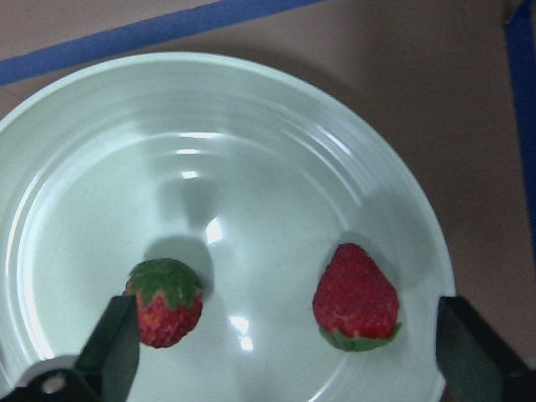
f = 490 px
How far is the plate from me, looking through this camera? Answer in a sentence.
It's about 19.0 cm away.
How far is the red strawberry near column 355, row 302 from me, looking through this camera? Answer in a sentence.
It's about 17.3 cm away.
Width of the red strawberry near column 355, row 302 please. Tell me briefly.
Just about 3.0 cm.
